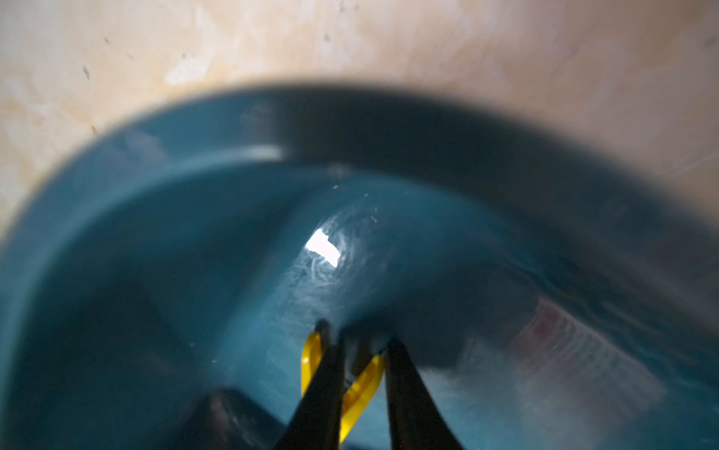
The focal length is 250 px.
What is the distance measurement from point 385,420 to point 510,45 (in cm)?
13.1

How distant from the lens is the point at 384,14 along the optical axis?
2.93 inches

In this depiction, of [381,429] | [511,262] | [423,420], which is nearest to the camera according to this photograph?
[423,420]

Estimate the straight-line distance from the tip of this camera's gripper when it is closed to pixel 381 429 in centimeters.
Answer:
3.2

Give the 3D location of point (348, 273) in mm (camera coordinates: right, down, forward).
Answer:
(-4, 17, 89)

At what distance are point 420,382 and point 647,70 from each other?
0.101 m

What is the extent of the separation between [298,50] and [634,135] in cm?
10.2

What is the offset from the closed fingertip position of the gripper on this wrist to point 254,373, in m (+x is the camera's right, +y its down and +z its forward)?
(-0.045, 0.009, 0.011)

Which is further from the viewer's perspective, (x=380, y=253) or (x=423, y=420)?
(x=380, y=253)

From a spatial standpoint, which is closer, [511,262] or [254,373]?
[511,262]

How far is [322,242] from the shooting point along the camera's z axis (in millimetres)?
88

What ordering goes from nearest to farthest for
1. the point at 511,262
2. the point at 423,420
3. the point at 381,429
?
the point at 423,420 → the point at 511,262 → the point at 381,429

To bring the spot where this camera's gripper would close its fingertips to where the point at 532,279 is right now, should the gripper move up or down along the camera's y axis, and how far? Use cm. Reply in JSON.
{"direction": "up", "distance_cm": 3.3}

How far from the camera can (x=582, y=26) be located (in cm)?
6.8

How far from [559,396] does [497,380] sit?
21 millimetres

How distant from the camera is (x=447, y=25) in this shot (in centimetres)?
7.3

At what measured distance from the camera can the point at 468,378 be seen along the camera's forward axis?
9.5 cm

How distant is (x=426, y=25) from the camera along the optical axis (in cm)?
7.3

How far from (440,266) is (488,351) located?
0.116 feet

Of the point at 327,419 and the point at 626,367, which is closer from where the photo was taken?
the point at 327,419

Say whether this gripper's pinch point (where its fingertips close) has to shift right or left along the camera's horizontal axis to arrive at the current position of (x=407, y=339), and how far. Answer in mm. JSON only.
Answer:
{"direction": "right", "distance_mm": 17}

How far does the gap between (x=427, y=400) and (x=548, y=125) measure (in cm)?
8.1

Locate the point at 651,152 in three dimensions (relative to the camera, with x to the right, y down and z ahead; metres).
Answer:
(0.083, -0.019, 0.072)

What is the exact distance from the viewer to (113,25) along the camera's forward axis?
0.291 ft

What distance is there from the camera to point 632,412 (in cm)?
8.7

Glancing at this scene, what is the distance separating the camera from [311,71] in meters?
0.081

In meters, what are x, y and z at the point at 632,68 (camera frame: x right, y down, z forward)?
(0.074, -0.039, 0.068)
